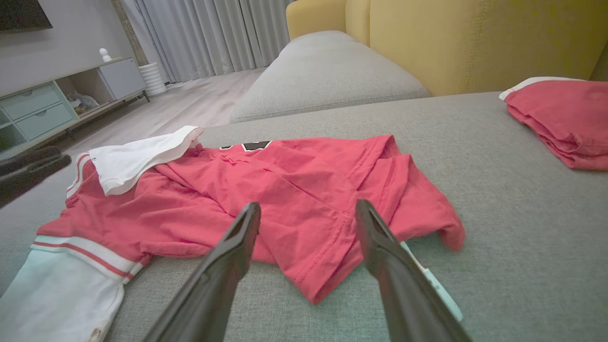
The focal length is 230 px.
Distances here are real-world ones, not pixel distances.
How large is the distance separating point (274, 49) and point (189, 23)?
3.980 ft

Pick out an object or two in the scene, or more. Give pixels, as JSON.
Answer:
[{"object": "pale green care label", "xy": [430, 278]}]

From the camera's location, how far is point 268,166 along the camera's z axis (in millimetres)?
216

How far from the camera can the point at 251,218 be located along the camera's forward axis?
95 mm

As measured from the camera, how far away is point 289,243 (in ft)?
0.55

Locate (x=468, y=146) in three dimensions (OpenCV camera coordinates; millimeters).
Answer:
(176, -47, 247)

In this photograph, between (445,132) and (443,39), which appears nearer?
(445,132)

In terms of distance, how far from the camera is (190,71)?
11.549ft

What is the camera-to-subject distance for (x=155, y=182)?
23.8 centimetres

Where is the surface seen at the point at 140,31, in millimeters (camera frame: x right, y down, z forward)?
(-2209, -2146, 3061)

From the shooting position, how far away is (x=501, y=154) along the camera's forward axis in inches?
9.03

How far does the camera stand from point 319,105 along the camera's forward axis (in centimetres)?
58.5

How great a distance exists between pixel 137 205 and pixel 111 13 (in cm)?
377.1

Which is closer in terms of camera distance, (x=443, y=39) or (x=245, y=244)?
(x=245, y=244)

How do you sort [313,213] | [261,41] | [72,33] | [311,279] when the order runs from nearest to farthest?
[311,279], [313,213], [72,33], [261,41]

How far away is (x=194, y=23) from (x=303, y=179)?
4045 mm

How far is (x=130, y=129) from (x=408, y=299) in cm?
244.7

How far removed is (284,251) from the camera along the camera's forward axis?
0.536 ft
